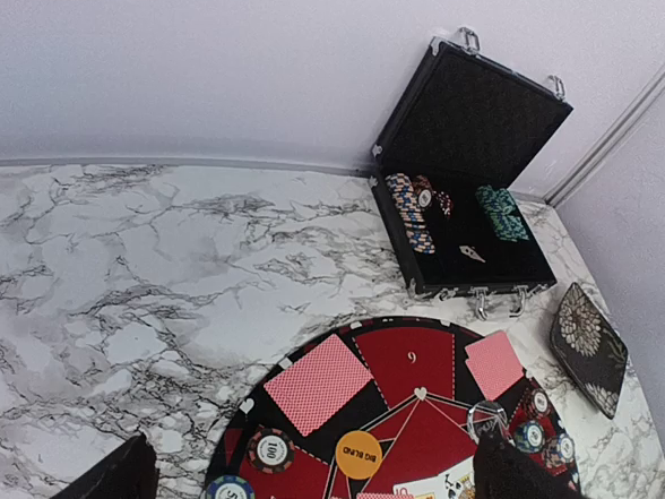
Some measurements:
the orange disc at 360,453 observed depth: 333 mm
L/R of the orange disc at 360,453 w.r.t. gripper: Right
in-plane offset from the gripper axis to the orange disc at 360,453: Right 46 mm / down 217 mm
